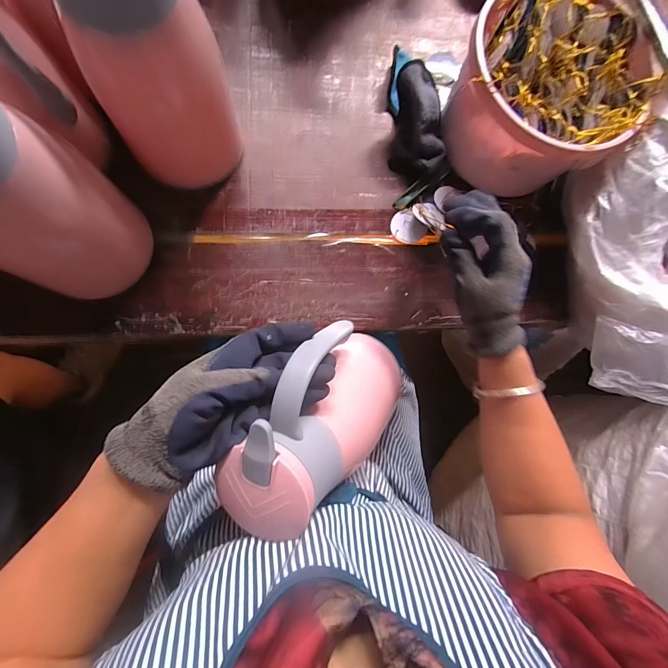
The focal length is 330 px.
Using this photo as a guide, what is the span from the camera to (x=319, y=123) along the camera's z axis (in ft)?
1.552

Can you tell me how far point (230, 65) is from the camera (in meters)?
0.459

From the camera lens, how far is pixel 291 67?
0.475 meters

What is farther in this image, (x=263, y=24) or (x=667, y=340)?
(x=263, y=24)

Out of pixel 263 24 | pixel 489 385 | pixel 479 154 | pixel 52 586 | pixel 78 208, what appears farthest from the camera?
pixel 263 24

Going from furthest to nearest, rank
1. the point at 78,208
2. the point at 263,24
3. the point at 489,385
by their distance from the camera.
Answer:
the point at 263,24 > the point at 489,385 > the point at 78,208

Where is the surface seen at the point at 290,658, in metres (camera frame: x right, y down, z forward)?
(-0.022, 0.162, 0.163)

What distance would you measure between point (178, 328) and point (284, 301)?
14.0 centimetres

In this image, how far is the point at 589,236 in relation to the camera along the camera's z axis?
409 millimetres

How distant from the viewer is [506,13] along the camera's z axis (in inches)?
14.75

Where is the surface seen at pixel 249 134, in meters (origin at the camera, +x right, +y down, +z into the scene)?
(-0.118, -0.278, 0.456)

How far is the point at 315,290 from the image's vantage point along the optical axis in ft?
1.470

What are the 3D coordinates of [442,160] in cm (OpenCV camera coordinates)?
(15.3, -24.4, 46.2)

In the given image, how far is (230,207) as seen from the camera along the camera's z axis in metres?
0.445

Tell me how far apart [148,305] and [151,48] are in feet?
0.861

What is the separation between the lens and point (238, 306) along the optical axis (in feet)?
1.418

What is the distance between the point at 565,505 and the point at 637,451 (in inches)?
9.64

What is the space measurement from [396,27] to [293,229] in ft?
1.206

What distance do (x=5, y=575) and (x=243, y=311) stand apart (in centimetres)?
31.1

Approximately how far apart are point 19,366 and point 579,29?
3.327ft

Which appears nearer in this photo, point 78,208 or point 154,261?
point 78,208

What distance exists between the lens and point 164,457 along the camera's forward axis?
0.238 meters
